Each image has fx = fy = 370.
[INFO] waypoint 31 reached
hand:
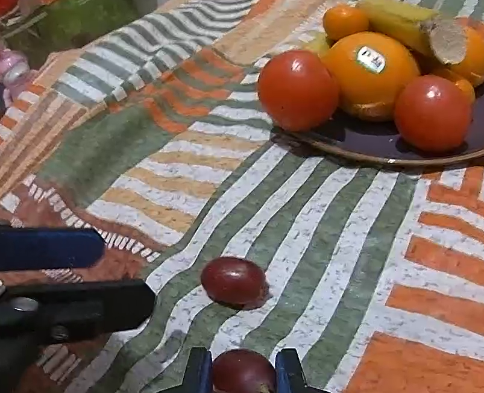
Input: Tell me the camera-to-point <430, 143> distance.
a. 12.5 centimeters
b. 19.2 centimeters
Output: b
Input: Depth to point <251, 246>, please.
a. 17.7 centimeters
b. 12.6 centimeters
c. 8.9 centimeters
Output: a
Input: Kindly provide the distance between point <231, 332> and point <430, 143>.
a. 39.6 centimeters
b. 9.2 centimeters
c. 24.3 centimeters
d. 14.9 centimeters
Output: d
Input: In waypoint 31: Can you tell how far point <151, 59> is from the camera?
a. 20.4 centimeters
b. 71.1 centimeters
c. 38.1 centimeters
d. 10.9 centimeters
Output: c
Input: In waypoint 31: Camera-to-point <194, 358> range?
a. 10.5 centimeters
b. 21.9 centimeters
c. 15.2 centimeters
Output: a
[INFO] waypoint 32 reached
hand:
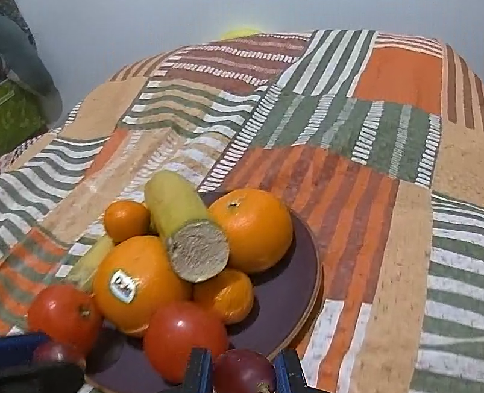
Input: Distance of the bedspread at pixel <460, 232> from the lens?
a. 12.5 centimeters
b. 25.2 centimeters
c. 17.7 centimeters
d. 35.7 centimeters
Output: b
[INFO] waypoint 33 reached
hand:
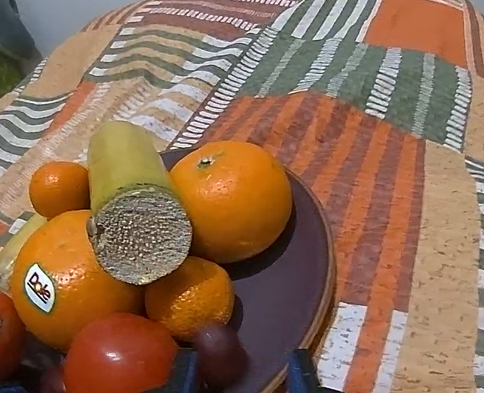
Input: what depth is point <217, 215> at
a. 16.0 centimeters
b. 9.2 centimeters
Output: a
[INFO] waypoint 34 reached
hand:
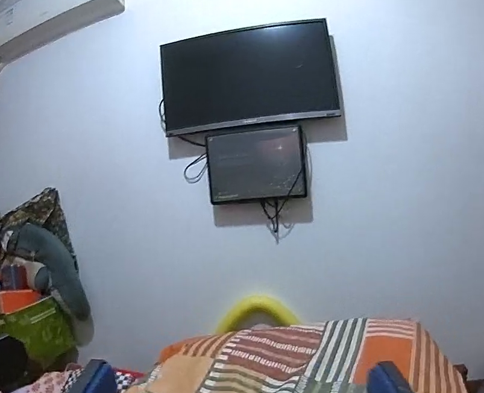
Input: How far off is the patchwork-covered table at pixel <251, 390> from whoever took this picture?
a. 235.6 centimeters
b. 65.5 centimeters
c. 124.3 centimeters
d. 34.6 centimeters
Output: b
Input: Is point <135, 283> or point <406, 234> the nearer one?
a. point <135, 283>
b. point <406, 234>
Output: b
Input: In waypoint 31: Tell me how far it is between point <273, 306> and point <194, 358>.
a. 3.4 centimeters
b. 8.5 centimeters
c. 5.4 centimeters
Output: c
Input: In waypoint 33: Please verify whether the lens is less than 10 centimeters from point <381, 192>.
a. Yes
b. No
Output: b
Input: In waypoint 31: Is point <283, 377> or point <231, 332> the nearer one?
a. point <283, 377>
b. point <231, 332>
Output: a
